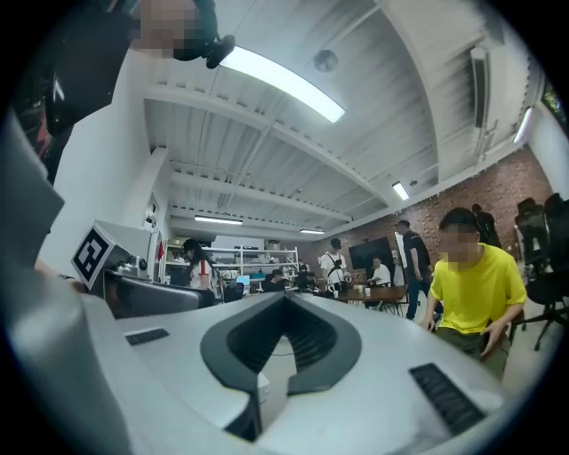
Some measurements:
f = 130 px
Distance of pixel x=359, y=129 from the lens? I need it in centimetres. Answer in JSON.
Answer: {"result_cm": 152.8}
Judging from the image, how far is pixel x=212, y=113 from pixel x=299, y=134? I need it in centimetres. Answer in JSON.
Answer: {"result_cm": 113.7}
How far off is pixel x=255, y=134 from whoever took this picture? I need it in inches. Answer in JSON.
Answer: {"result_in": 63.1}
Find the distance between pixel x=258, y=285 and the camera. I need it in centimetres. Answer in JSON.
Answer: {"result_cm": 365.6}
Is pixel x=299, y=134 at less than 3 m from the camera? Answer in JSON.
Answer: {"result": true}
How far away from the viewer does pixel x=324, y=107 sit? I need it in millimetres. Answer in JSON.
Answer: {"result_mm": 965}
